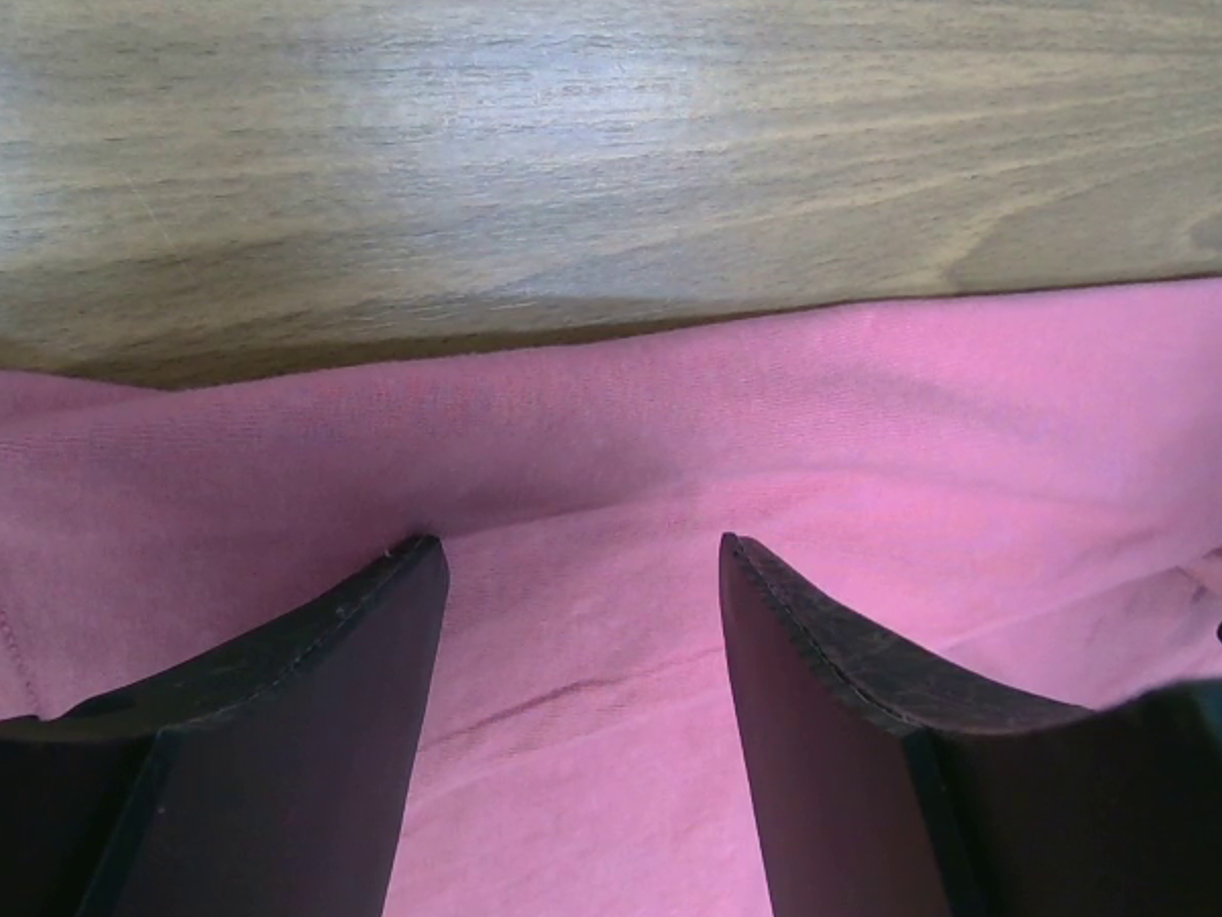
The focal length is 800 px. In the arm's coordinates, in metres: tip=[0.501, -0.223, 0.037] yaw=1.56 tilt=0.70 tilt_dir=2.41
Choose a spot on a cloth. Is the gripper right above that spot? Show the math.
Cloth: pixel (1015, 479)
Going straight down, the gripper lands at: (543, 516)
Offset right in the image: about 0.154 m
Offset up in the image: about -0.024 m, ignoring height (the point only appears above the landing spot because of the viewpoint)
Image right, in the arm's axes = (cos(yaw), sin(yaw)) = (cos(1.56), sin(1.56)) = (0.011, 1.000)
Image up, in the arm's axes = (-sin(yaw), cos(yaw)) = (-1.000, 0.011)
Move = offset right * image right + offset up * image up = 0.154 * (0.011, 1.000) + (-0.024) * (-1.000, 0.011) = (0.026, 0.154) m
Goal = tip + move = (0.501, -0.223) + (0.026, 0.154) = (0.527, -0.069) m
Length of the move = sqrt(0.026^2 + 0.154^2) = 0.156 m
Lined up (within 0.02 m)? 0.156 >= 0.02, so no
